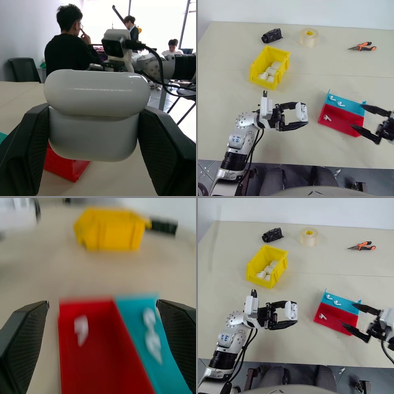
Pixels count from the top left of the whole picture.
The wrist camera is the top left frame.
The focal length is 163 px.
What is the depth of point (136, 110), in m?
0.079
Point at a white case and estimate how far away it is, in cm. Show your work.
Location: (95, 118)
Edges: (49, 113), (138, 118)
Size in the image = √((138 - 49)² + (118 - 113)²) = 89 px
True size ≈ 4.7 cm
Distance = focal length × true size / size in the image = 163 × 4.7 / 89 = 8.6 cm
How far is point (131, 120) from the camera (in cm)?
8.4
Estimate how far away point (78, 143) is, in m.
0.087
